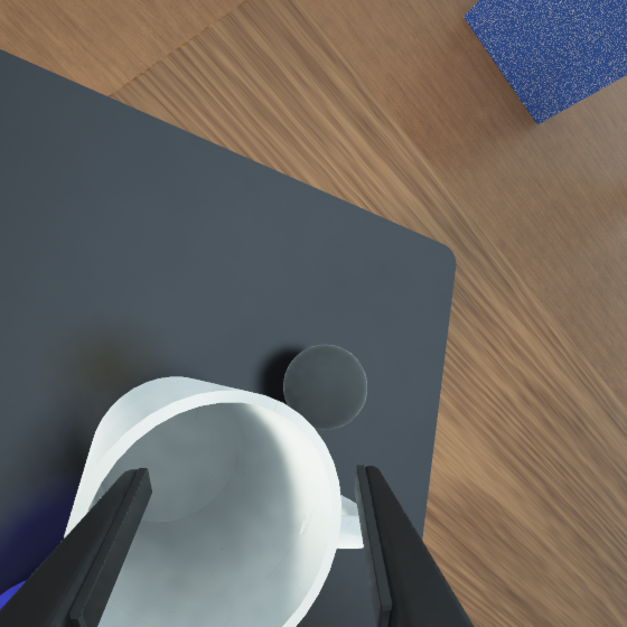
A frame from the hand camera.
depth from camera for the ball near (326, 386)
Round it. 18 cm.
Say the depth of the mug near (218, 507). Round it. 18 cm.
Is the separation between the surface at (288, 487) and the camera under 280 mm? Yes.
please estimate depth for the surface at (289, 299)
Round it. 22 cm.
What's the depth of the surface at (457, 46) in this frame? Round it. 155 cm.
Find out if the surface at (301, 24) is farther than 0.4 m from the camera No.
